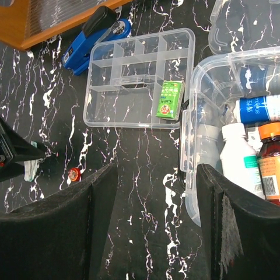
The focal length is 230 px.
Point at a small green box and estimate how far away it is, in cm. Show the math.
Location: (169, 100)
Edges: (166, 119), (174, 80)
Apparent size = √((174 - 166)² + (119 - 80)²) = 40 px
Real size ≈ 6.1 cm
Depth = focal length × real size / apparent size = 230 × 6.1 / 40 = 35.1 cm
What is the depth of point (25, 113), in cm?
53.4
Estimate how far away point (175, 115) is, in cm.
34.8
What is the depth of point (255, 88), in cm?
28.0
